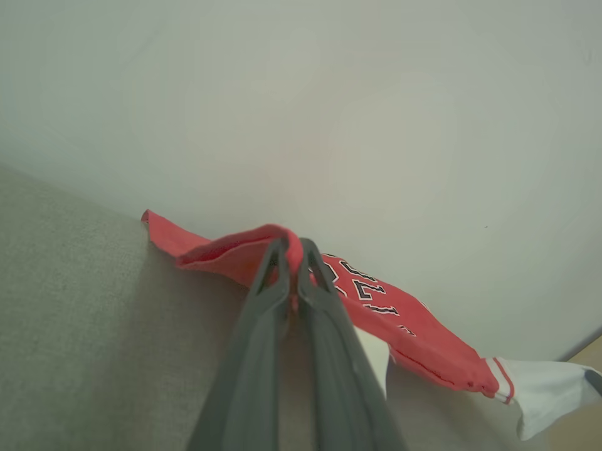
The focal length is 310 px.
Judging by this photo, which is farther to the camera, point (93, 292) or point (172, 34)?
point (172, 34)

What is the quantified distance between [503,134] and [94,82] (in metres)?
0.618

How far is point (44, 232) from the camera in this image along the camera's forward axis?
16.2 cm

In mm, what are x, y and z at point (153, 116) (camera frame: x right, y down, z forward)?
(-190, -141, 383)

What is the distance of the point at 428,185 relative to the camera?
54.6 cm

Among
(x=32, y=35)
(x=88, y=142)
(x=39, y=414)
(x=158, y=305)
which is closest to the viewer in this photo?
(x=39, y=414)

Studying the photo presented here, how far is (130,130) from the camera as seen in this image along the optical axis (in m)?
0.384

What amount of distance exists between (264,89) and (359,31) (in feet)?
0.462

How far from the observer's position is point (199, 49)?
36.0 centimetres

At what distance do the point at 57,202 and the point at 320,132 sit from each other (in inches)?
13.55

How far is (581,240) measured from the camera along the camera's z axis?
733 mm

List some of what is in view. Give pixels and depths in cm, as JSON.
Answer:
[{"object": "pale wall", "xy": [318, 93], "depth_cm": 42.2}]

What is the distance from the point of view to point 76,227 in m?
0.183

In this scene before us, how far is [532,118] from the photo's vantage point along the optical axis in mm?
528

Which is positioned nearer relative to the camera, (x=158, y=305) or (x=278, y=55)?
(x=158, y=305)

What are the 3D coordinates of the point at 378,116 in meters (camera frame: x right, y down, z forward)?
(0.114, -0.161, 0.460)

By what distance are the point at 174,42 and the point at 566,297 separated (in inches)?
42.81

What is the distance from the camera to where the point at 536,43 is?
459 mm
